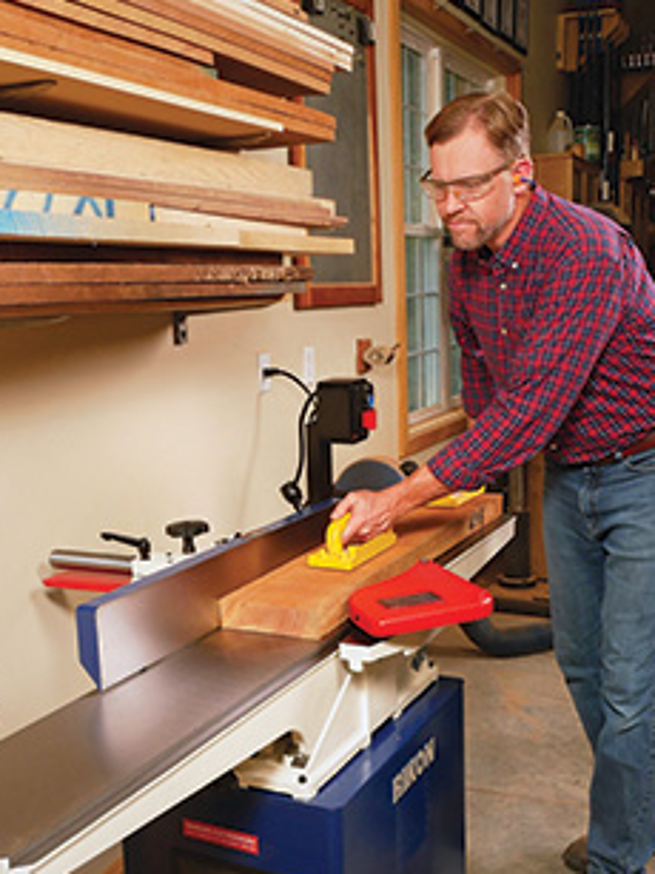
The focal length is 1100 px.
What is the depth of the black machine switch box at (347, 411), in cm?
229.7
